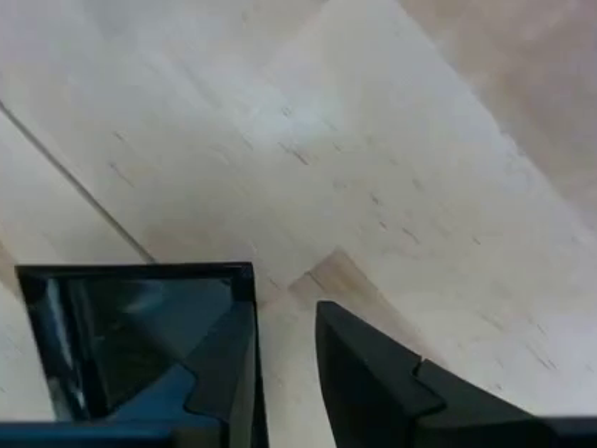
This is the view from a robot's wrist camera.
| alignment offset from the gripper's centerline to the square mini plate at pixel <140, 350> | 4.4 cm to the left; 2.2 cm down |
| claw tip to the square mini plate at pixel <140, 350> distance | 5.4 cm |
